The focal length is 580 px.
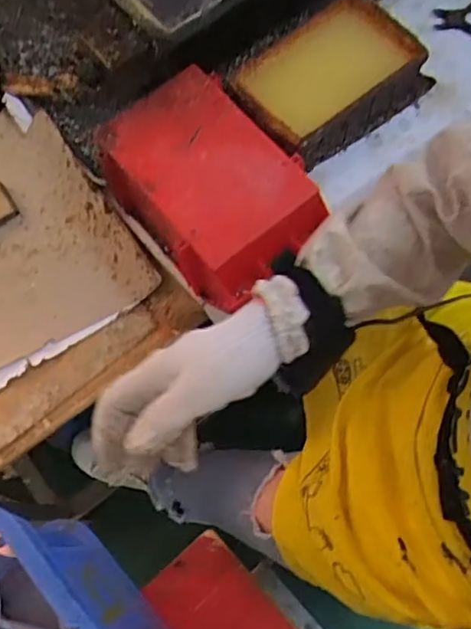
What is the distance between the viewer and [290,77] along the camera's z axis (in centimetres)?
74.2

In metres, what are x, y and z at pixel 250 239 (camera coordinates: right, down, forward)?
(0.014, -0.072, 0.571)

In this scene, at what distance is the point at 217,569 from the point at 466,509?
306 mm

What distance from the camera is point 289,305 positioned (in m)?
0.41

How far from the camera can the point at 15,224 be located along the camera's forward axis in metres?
0.77

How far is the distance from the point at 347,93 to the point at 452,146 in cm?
39.4

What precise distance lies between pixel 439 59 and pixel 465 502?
54.6 cm

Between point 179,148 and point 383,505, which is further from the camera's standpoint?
point 179,148

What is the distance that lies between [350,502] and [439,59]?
1.792 ft

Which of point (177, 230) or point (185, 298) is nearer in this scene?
point (177, 230)

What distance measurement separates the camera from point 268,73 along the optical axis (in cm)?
73.2

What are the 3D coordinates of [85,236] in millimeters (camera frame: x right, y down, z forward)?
(-185, -95, 739)

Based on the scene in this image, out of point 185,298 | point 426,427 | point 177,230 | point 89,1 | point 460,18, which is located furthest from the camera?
point 89,1

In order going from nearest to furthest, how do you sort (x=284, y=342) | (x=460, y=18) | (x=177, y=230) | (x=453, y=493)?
(x=284, y=342)
(x=453, y=493)
(x=177, y=230)
(x=460, y=18)

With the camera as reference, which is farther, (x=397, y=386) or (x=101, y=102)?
(x=101, y=102)

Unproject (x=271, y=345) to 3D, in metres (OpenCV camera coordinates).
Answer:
(0.025, 0.022, 0.409)

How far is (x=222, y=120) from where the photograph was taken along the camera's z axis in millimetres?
606

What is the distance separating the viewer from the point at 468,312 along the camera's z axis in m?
0.61

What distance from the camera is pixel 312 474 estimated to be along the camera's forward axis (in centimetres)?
65.7

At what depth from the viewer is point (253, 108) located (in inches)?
26.36

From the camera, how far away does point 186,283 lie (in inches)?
26.61

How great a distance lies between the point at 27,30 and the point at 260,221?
1.706ft

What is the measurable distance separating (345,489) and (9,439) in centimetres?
38.1
